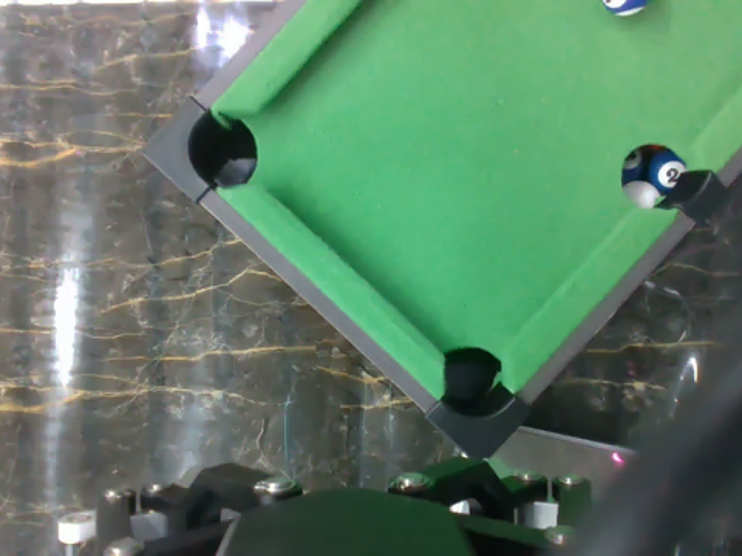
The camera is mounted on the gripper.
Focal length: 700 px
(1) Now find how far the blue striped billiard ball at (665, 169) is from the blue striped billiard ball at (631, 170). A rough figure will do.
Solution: 20 millimeters
